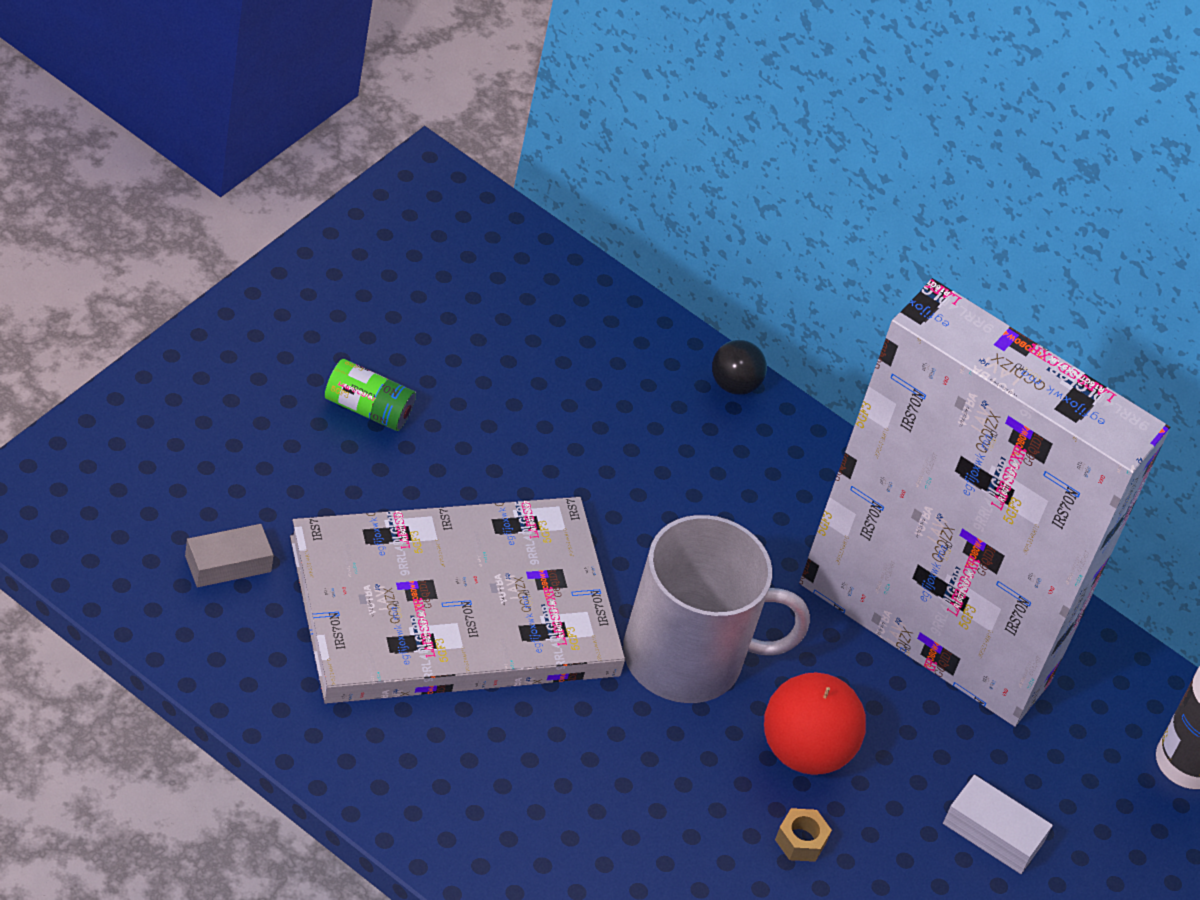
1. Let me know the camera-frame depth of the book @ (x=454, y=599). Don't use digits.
Two hundred thirty-seven centimetres.
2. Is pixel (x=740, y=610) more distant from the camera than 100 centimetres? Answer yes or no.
Yes.
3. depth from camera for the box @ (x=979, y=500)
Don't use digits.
Two hundred twenty-eight centimetres.
